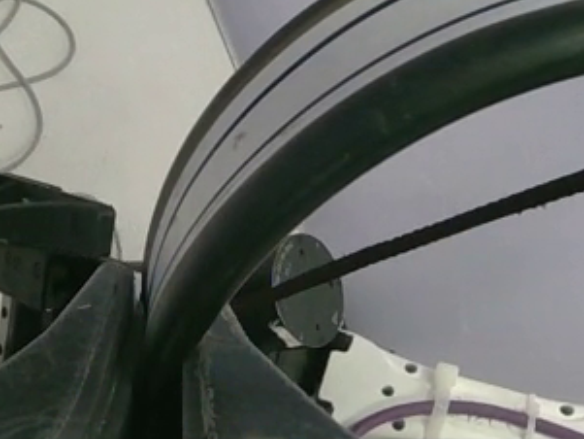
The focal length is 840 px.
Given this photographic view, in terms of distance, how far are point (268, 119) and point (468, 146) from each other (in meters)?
0.786

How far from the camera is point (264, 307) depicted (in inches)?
15.78

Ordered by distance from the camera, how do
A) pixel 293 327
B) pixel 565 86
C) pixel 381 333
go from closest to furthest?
pixel 293 327 → pixel 565 86 → pixel 381 333

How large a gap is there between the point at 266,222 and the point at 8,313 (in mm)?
364

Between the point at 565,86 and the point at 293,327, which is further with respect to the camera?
the point at 565,86

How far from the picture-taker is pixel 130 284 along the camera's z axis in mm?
128

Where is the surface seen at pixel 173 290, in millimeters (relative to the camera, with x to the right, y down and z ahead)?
(-14, 8, 100)

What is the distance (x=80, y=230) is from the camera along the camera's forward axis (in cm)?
36.1

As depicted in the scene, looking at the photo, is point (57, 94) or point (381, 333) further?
point (381, 333)

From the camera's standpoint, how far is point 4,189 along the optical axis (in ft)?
1.305

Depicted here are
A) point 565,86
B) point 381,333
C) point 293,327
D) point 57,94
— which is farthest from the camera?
point 381,333

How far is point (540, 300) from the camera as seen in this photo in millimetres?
872

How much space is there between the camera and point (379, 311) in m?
0.985

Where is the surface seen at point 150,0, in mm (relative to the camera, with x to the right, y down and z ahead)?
(-146, -225, 846)

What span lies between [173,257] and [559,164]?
76.6 cm

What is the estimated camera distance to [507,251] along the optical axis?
2.873 ft

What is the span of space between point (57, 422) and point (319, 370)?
378 mm

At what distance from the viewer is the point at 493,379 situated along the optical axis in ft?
3.043

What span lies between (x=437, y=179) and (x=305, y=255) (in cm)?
48.9

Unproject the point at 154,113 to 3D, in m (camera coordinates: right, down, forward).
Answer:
(-0.136, -0.104, 0.813)

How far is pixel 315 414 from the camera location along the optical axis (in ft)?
0.270

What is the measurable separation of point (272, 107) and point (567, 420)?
421mm
